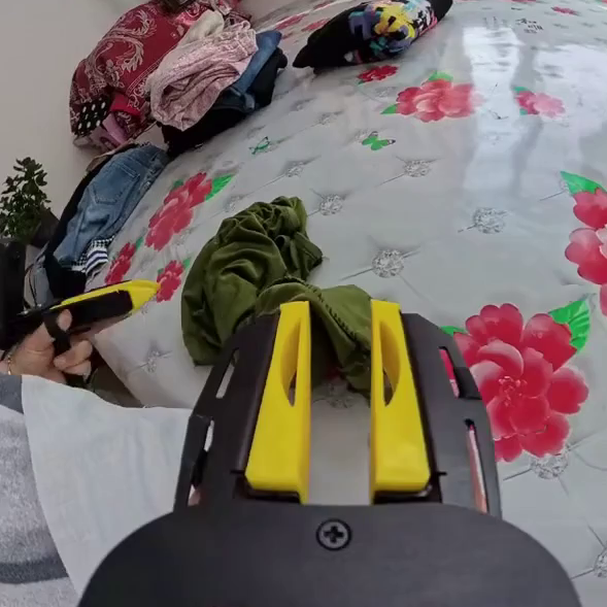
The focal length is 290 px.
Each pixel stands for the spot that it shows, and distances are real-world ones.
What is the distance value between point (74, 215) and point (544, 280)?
4.297 ft

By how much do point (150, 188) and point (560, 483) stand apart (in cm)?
117.9

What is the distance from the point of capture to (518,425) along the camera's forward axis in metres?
0.207

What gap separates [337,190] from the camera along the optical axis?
0.435m

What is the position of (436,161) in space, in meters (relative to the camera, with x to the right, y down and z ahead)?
(0.194, -0.213, 0.373)

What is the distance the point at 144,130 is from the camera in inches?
56.88

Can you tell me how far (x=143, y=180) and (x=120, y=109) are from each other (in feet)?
3.380

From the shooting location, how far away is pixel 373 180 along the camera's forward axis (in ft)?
1.347

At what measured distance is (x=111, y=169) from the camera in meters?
0.874

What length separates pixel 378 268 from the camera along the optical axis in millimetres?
347

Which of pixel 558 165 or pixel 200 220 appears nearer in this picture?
pixel 558 165

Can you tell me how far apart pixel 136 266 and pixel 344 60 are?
30.20 inches

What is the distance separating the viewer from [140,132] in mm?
1452

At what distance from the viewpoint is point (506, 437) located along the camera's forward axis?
8.22 inches

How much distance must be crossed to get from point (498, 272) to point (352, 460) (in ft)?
0.842

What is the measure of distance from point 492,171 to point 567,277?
18.2 centimetres

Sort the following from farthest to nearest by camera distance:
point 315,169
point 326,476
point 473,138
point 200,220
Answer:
point 200,220 > point 315,169 > point 473,138 > point 326,476

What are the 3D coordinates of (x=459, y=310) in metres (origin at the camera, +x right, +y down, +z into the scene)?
(0.165, 0.007, 0.280)

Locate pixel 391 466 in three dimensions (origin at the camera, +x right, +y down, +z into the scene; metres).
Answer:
(0.020, 0.038, 0.059)

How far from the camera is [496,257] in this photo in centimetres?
28.2

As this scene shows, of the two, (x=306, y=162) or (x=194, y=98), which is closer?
(x=306, y=162)

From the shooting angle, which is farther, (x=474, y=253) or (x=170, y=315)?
(x=170, y=315)

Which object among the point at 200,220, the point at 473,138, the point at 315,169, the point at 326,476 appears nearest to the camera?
the point at 326,476
